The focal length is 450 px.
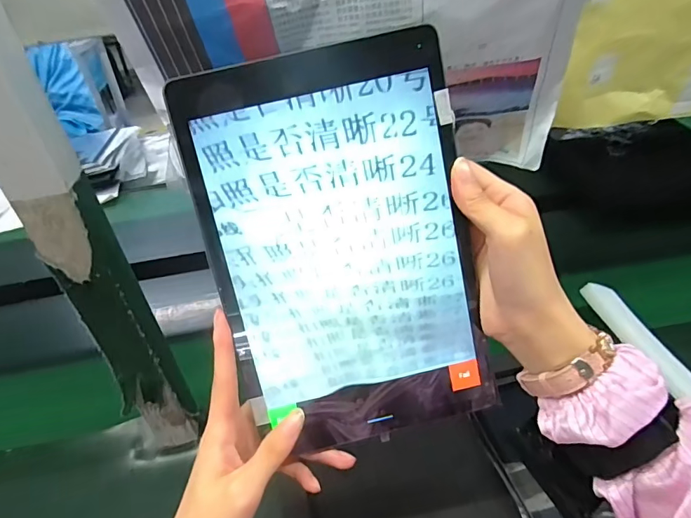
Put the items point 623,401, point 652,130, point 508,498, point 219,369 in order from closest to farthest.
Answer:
point 623,401, point 219,369, point 508,498, point 652,130

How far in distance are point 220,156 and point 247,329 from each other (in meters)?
0.111

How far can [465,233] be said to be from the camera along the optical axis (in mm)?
298

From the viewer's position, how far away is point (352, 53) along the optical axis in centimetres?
27.0

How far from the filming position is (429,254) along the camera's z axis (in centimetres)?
29.8

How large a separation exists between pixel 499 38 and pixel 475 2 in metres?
0.032

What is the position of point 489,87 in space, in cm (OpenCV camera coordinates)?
(10.6, -12.7, 34.3)

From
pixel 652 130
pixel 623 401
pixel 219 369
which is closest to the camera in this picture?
pixel 623 401

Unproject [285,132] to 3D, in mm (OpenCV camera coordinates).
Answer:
(-37, -77, 274)

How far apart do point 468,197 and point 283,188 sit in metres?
0.114

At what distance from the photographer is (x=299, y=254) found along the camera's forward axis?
0.287 m

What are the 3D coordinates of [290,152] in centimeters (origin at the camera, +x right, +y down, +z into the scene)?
(-3.5, -6.5, 27.7)

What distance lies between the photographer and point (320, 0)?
0.297m

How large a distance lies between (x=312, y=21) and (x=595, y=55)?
21.9 cm

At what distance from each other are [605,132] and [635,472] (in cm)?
91.3

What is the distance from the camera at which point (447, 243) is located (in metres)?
0.297

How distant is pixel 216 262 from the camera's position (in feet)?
0.924

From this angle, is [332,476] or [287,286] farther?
[332,476]

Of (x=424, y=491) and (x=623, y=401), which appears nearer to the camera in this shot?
(x=623, y=401)

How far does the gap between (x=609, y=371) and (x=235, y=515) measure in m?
0.233

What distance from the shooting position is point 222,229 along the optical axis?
0.914 feet

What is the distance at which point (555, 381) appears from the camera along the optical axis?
271 mm

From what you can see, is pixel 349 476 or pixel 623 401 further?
pixel 349 476
